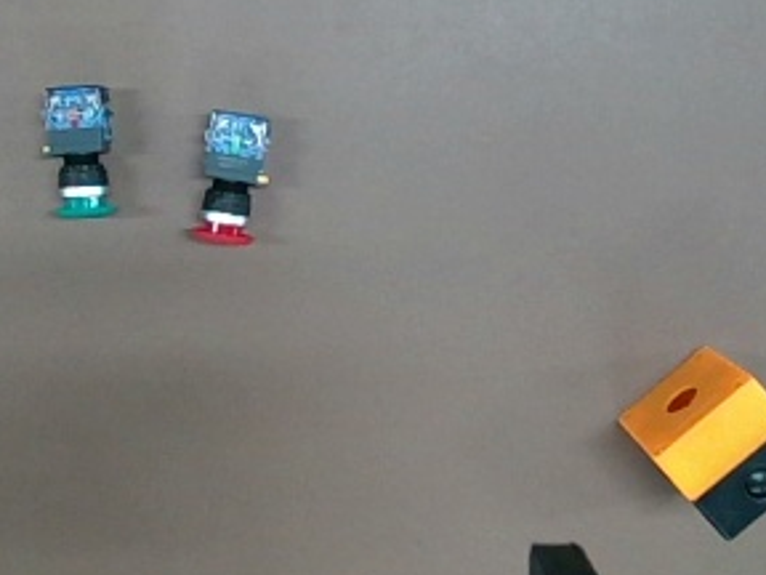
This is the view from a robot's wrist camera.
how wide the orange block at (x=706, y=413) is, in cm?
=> 7.0 cm
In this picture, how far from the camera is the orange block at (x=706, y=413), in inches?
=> 22.3 in
